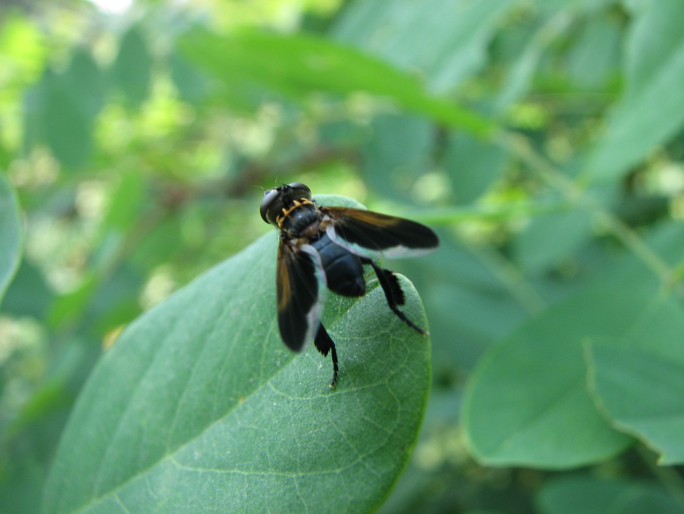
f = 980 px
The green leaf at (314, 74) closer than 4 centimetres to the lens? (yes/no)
No

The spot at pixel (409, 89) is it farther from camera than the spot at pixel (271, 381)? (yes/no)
Yes

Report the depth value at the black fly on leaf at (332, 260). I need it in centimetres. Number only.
6.0

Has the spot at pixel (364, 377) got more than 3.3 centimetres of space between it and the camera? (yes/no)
Yes

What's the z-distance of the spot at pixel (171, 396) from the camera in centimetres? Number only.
5.9

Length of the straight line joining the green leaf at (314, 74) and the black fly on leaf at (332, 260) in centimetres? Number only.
4.0

